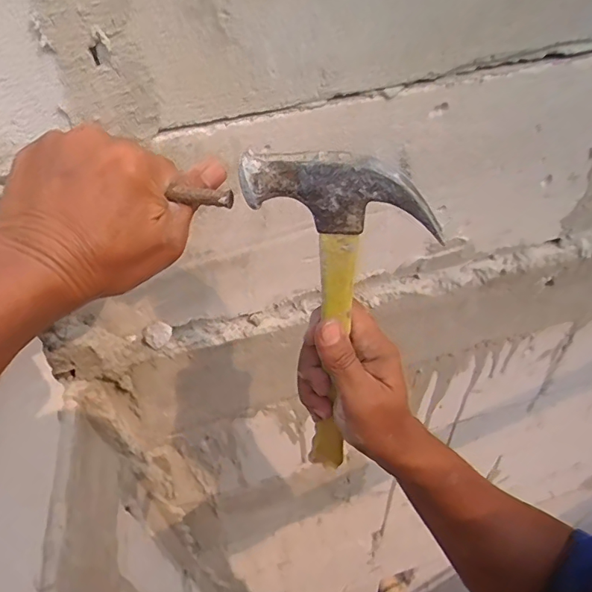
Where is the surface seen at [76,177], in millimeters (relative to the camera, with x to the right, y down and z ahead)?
(-110, -60, 233)

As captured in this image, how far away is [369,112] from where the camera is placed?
373 millimetres

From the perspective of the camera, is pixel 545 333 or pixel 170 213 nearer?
pixel 170 213

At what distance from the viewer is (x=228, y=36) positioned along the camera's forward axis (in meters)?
0.31

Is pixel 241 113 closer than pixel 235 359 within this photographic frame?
Yes

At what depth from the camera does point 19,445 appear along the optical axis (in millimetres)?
315

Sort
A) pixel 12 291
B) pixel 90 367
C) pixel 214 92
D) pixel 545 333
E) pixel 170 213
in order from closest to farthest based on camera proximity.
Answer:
pixel 12 291, pixel 170 213, pixel 214 92, pixel 90 367, pixel 545 333

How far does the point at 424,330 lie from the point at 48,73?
44.8 centimetres

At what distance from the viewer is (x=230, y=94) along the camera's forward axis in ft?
1.10

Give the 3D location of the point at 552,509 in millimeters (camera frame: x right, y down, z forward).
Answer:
(764, 637, 1389)

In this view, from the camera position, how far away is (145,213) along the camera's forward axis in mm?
242

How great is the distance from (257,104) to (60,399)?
296 millimetres

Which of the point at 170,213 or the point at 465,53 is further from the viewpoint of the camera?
the point at 465,53

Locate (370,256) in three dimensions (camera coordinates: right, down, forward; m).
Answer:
(0.078, -0.041, 0.482)

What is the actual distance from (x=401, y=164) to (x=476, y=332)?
11.17 inches

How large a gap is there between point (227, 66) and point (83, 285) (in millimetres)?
185

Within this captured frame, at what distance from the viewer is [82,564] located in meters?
0.38

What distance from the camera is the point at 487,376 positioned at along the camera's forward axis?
68.3 cm

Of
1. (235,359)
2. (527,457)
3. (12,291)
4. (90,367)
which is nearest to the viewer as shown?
(12,291)

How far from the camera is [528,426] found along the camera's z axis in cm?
88.9

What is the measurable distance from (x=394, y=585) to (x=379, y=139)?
5.170 ft

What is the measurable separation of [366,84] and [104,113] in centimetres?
19.2

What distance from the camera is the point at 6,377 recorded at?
1.035 feet
